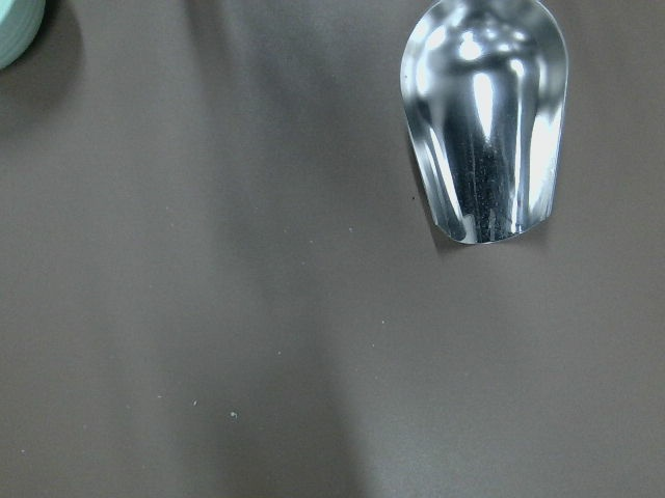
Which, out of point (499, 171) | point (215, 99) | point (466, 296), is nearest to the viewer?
point (499, 171)

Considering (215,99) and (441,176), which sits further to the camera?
(215,99)

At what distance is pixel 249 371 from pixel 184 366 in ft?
0.144

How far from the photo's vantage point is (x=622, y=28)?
30.9cm

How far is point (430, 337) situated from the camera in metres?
0.306

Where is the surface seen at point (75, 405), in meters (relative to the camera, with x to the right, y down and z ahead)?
(-0.173, 0.106, 0.320)

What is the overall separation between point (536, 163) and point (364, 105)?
115mm

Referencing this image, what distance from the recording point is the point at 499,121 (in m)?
0.281

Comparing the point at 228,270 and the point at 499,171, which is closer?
the point at 499,171

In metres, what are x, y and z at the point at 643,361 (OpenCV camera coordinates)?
(0.190, 0.070, 0.294)

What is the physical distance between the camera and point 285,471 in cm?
30.7

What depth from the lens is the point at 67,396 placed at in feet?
1.054

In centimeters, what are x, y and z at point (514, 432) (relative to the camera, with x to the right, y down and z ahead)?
(11.2, 11.5, 29.8)

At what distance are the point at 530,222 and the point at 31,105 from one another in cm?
34.5

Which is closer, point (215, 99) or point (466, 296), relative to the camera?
point (466, 296)

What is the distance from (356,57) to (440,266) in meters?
0.150

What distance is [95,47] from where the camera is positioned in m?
0.337

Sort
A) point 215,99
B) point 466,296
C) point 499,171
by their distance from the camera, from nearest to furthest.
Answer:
point 499,171
point 466,296
point 215,99

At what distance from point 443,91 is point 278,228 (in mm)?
133

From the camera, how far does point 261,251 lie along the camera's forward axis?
31.8cm

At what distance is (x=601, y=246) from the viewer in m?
0.301

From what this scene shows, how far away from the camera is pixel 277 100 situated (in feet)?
1.063

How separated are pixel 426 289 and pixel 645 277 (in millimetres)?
135
